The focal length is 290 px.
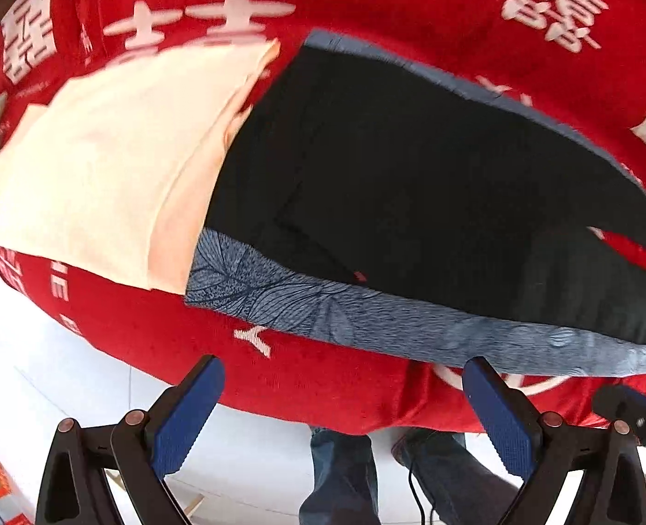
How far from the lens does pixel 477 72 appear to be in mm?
315

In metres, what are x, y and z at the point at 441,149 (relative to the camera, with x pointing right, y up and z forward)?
(0.124, 0.122, 0.266)

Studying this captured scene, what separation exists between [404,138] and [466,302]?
0.575 ft

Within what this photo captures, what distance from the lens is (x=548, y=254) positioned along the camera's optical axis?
0.788 ft

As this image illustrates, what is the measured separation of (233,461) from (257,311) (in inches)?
29.94

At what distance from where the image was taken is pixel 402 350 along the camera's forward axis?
0.766 feet

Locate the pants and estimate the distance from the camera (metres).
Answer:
[408,181], 0.255 metres

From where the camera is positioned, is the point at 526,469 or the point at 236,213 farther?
the point at 236,213

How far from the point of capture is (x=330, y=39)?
0.282 m

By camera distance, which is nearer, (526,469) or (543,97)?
(526,469)

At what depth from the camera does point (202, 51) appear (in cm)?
29.4

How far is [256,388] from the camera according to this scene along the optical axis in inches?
12.00

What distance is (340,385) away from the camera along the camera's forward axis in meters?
0.283

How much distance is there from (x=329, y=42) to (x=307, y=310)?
32.4 centimetres

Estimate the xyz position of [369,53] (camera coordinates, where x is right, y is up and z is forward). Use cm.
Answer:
(5.3, 25.8, 27.7)

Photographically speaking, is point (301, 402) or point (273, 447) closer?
point (301, 402)

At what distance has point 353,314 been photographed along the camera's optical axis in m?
0.232

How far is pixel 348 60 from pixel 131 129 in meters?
0.280
